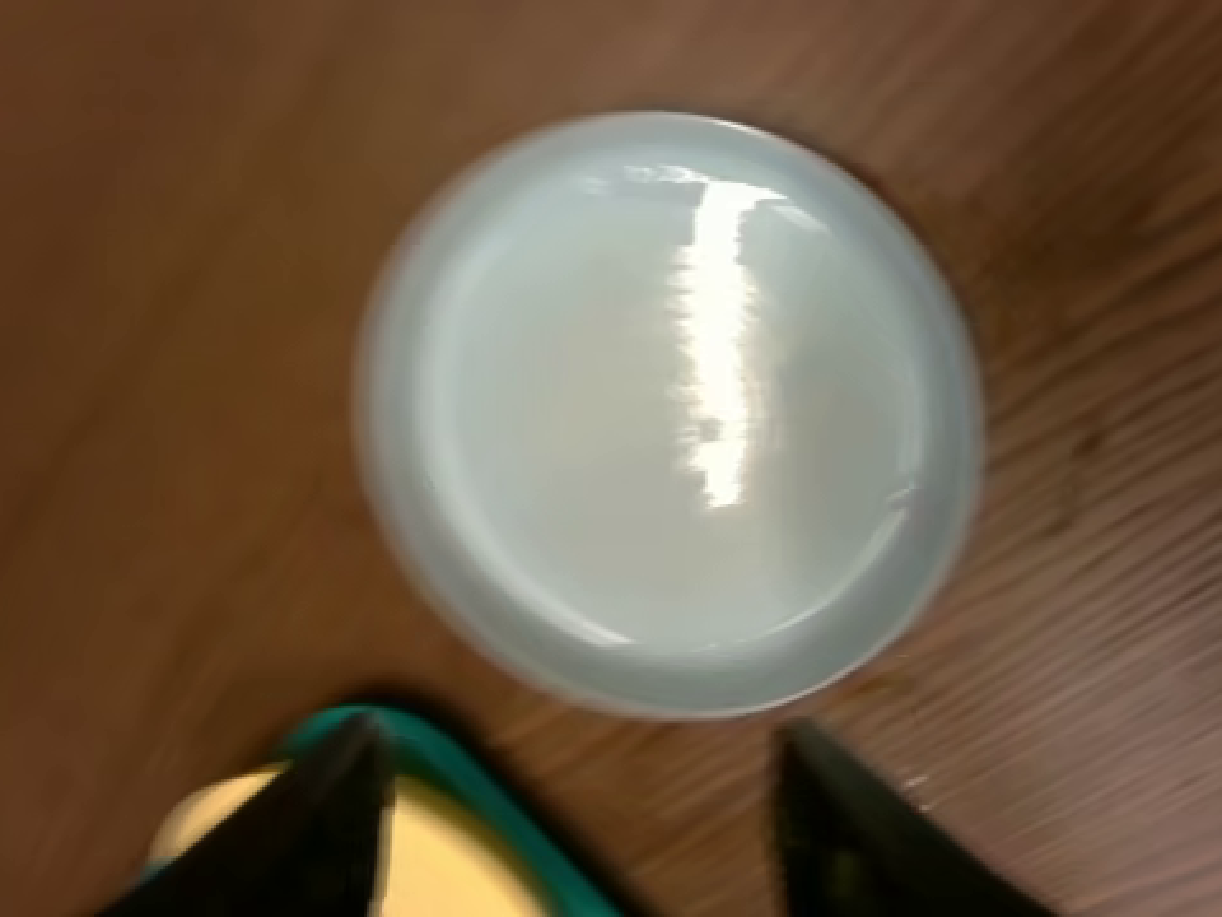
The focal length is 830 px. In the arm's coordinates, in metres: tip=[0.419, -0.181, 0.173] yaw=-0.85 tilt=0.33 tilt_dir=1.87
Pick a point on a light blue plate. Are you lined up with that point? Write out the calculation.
Light blue plate: pixel (665, 406)
Spot straight below the gripper: (751, 411)
Gap right in the picture ≈ -0.027 m
Gap up in the picture ≈ 0.000 m
Picture right, in the arm's axes = (cos(yaw), sin(yaw)) = (cos(-0.85), sin(-0.85)) = (0.660, -0.751)
Picture up, in the arm's axes = (-sin(yaw), cos(yaw)) = (0.751, 0.660)
Move = gap right × picture right + gap up × picture up = -0.027 × (0.660, -0.751) + 0.000 × (0.751, 0.660) = (-0.018, 0.020) m
Goal = tip + move = (0.419, -0.181) + (-0.018, 0.020) = (0.401, -0.161) m
Length of the move = √((-0.018)² + 0.020²) = 0.027 m
Lined up (within 0.02 m)? 0.027 ≥ 0.02, so no
